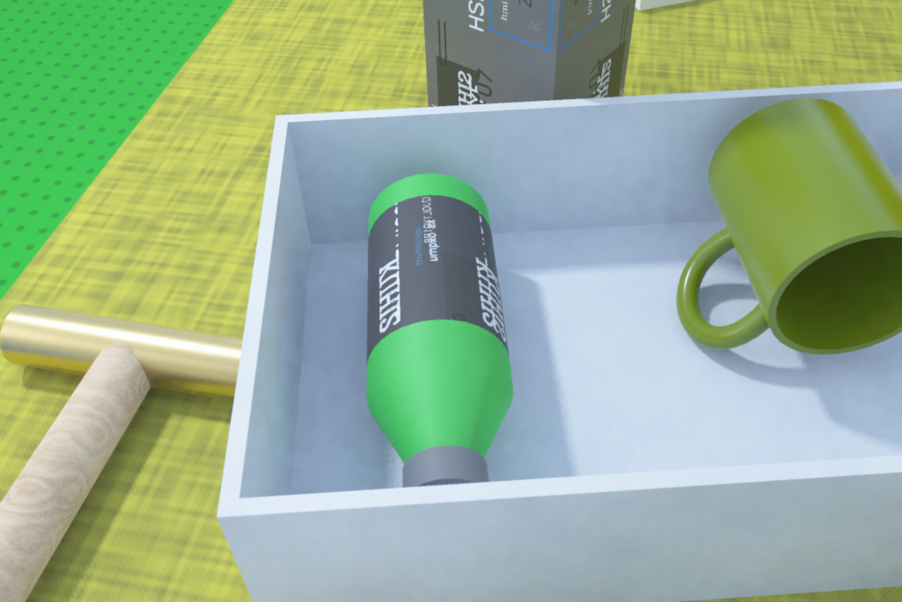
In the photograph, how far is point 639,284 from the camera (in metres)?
0.40

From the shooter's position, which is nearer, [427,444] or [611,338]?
[427,444]

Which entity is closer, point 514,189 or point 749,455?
point 749,455

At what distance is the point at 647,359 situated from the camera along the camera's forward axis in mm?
368

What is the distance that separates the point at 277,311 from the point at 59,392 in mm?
118

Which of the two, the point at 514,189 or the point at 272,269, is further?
the point at 514,189

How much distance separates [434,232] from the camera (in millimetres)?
346

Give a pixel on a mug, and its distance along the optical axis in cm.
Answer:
(794, 216), 31.8 cm

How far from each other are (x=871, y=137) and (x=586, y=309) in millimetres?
157

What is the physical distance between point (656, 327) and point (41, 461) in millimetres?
256

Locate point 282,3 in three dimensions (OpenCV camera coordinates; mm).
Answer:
(-121, -213, 612)

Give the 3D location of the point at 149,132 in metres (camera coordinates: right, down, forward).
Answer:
(-0.178, -0.099, 0.503)

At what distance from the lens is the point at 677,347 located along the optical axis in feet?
1.22

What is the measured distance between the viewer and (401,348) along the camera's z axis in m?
0.31

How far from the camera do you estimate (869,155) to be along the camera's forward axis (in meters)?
0.33

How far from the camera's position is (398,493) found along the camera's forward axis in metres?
0.24

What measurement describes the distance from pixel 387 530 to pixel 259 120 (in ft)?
1.07

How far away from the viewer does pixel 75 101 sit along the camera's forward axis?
2.11m
